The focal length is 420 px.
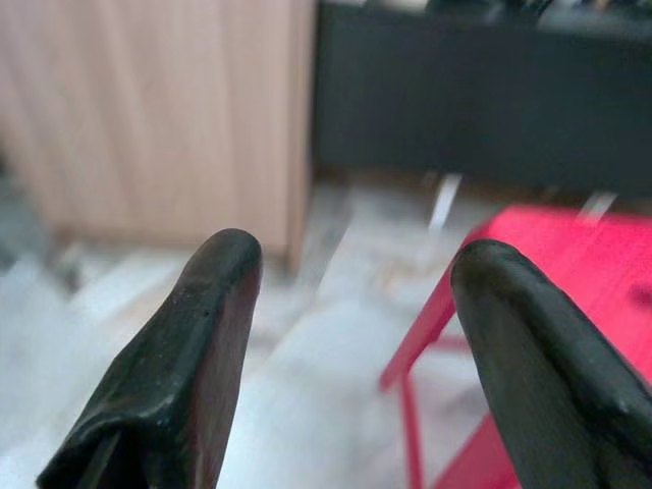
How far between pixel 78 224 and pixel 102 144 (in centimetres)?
23.0

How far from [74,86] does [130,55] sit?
12.5cm

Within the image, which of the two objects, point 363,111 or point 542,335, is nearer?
point 542,335

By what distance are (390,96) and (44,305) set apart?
0.83m

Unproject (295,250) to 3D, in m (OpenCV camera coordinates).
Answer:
(-0.070, 0.012, 0.901)

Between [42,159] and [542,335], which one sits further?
[42,159]

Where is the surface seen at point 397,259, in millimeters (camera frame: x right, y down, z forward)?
(173, 37, 1027)

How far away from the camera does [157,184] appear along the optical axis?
0.80 metres

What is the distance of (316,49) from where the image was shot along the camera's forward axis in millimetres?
770

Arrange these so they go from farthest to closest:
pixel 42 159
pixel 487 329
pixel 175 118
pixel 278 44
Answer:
pixel 42 159, pixel 175 118, pixel 278 44, pixel 487 329

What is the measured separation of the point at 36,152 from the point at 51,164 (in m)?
0.03

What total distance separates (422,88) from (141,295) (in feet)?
2.38

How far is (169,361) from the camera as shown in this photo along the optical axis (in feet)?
0.19

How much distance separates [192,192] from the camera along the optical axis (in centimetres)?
80.9

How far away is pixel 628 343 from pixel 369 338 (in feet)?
1.78

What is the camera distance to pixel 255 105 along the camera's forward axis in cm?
67.6

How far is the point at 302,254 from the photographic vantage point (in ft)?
3.26

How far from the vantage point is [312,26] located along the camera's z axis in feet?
2.37

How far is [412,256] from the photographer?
1041 millimetres

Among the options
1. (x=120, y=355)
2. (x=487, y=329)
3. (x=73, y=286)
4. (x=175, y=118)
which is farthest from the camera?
(x=73, y=286)

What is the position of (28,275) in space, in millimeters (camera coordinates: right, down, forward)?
(-660, 68, 901)

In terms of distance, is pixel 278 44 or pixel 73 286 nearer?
pixel 278 44

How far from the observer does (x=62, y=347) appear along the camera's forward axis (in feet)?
2.58
